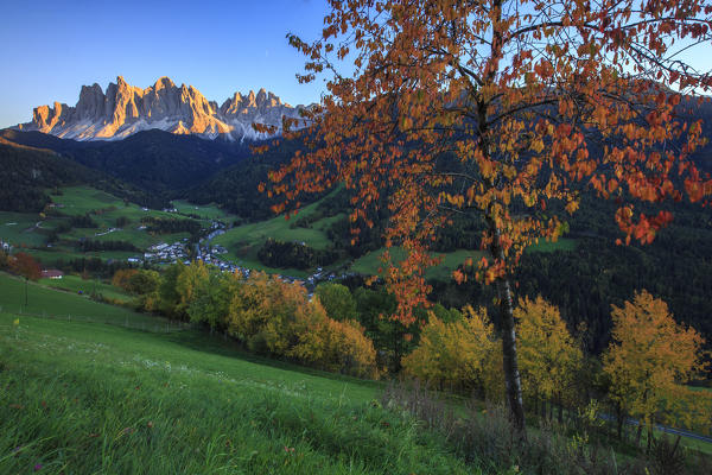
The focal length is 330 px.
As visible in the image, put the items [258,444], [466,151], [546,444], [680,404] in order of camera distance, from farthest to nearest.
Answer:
[680,404]
[466,151]
[546,444]
[258,444]

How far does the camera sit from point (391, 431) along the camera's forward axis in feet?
15.7

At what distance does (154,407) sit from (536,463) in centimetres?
583

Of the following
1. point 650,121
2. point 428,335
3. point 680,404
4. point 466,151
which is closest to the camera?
point 650,121

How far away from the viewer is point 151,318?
6134cm

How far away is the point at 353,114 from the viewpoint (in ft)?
23.2

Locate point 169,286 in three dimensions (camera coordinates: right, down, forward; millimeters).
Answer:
(-36870, 9715, 64312)

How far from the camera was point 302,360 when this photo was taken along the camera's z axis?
4519cm

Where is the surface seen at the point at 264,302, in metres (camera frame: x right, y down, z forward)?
(-13.68, 9.62, 48.50)

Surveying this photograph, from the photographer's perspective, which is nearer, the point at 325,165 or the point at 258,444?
the point at 258,444

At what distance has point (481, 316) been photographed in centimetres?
3931

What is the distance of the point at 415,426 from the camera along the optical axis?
532 cm

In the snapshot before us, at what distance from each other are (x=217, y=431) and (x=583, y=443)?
6169mm

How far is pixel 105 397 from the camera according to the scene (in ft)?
11.5

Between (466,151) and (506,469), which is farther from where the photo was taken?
(466,151)

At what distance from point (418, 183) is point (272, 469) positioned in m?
7.13

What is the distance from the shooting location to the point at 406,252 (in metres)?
9.59

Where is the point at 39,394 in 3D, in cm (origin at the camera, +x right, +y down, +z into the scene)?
(-282, 140, 291)

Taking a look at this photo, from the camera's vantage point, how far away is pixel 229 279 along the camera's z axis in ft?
178

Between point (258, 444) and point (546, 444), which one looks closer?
point (258, 444)

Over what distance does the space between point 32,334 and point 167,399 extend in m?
24.8

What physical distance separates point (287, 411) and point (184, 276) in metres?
65.5

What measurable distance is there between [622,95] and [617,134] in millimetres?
1075
